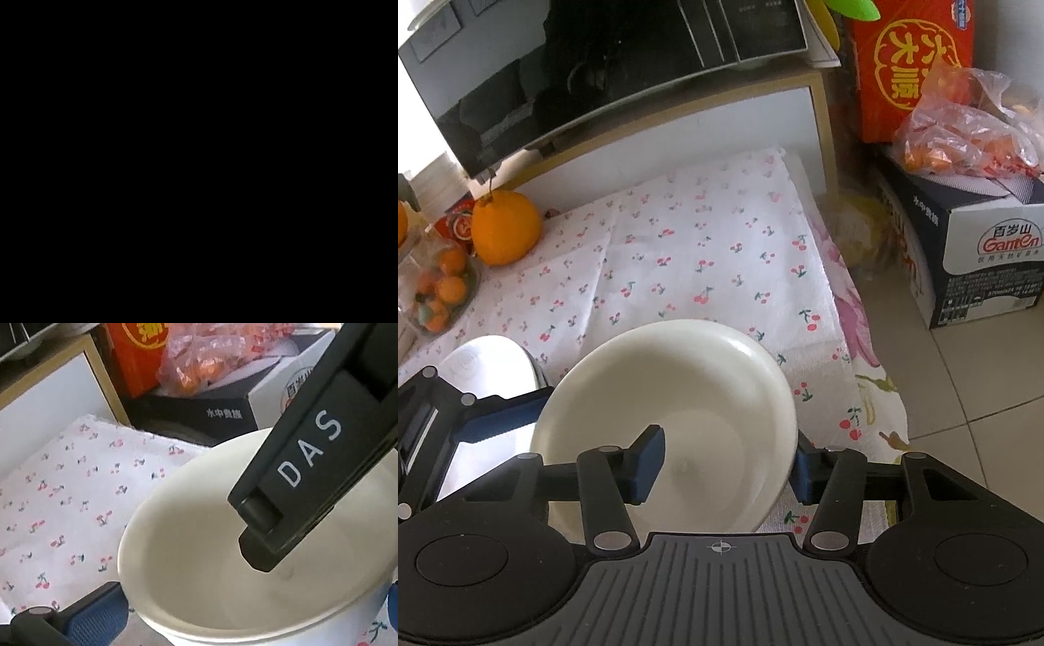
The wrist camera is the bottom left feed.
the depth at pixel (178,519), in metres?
About 0.179 metres.
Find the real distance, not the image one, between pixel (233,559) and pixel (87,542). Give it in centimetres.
About 16.8 centimetres.
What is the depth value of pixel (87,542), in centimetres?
About 31.0 centimetres.
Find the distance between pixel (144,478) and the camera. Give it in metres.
About 0.347 metres.
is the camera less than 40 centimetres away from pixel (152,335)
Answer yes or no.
No.
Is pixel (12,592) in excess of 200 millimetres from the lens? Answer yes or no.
Yes.
